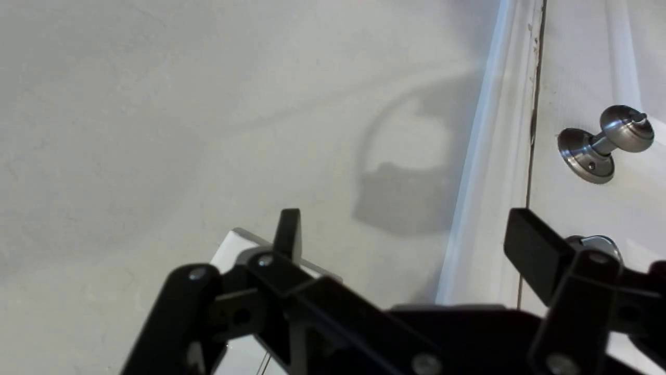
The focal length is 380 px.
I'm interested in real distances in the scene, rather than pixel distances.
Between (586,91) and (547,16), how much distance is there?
0.15m

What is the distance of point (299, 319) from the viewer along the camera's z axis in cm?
9.2

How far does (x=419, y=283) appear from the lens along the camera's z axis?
274 millimetres

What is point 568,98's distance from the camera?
1.570ft

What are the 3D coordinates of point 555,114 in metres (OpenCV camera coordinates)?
(0.260, -0.087, 0.450)

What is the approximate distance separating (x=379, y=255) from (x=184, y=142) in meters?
0.16

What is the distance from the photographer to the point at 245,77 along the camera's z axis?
0.32 meters

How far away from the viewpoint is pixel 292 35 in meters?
0.36

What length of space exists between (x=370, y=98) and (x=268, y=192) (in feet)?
0.46

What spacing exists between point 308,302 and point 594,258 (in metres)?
0.09

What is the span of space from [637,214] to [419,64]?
0.28m

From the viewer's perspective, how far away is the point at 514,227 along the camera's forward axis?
155 mm

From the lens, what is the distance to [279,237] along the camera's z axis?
130 mm

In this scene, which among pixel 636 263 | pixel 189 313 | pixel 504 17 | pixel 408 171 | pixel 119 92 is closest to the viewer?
pixel 189 313

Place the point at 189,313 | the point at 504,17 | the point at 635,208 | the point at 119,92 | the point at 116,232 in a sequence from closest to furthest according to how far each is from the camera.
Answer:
the point at 189,313, the point at 116,232, the point at 119,92, the point at 635,208, the point at 504,17

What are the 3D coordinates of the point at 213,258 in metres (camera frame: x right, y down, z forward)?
(-0.076, 0.043, 0.236)

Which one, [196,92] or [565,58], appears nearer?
[196,92]

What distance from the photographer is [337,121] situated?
0.32 meters

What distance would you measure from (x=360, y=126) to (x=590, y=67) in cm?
41.3

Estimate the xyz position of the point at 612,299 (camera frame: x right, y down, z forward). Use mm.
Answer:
(66, 27, 91)

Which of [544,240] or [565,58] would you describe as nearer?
[544,240]

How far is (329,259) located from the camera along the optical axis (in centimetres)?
26.0

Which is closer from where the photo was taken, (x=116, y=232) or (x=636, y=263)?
(x=116, y=232)
